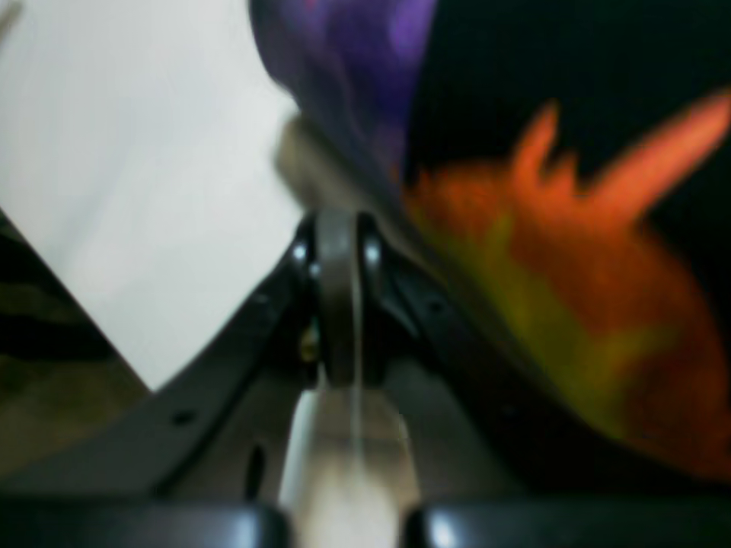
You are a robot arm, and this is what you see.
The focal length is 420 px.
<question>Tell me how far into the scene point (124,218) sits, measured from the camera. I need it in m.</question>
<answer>0.167</answer>
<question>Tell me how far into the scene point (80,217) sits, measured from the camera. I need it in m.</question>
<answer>0.173</answer>
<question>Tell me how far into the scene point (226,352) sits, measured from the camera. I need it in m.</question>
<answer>0.071</answer>
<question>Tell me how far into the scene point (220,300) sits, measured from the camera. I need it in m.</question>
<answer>0.148</answer>
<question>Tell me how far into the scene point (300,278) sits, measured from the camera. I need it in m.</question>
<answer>0.093</answer>
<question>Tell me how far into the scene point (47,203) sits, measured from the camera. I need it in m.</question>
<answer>0.180</answer>
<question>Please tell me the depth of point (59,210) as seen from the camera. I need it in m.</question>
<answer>0.177</answer>
